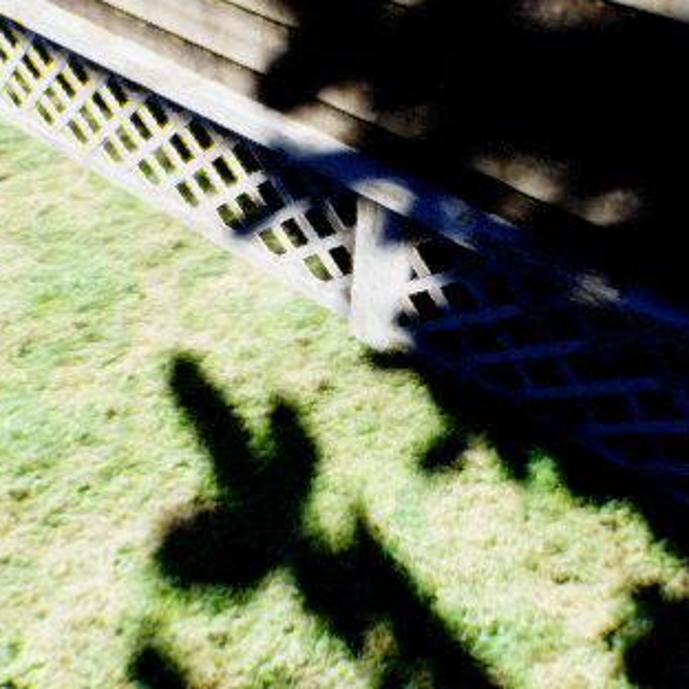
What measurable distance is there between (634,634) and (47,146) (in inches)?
163

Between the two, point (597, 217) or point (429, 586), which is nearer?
point (597, 217)

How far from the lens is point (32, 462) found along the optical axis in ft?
10.0

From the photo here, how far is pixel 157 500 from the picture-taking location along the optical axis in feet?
9.72

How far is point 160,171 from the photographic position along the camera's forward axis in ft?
12.8

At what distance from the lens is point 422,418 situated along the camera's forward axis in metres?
3.25

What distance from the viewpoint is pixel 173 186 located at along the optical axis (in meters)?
3.89

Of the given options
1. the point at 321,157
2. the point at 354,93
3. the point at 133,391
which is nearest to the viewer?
the point at 354,93

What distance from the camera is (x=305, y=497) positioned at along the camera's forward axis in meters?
2.99

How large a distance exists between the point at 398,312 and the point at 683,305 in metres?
1.43

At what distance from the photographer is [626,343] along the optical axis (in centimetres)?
261

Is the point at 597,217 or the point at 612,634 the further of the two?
the point at 612,634

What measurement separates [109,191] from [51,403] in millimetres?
1506

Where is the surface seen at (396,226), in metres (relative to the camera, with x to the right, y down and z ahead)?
(0.22, -0.50, 2.87)

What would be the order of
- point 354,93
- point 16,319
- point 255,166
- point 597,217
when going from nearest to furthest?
point 597,217 < point 354,93 < point 16,319 < point 255,166

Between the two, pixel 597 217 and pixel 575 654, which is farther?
pixel 575 654

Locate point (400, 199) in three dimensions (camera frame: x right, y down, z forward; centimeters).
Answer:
(22, -55, 260)

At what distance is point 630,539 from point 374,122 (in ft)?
6.45

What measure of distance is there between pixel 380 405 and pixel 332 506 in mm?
542

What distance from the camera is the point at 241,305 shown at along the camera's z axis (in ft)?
12.0

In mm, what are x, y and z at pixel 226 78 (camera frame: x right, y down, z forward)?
(-502, -1147, 2951)

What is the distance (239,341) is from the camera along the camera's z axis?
350cm

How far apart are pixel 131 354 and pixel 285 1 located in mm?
1777
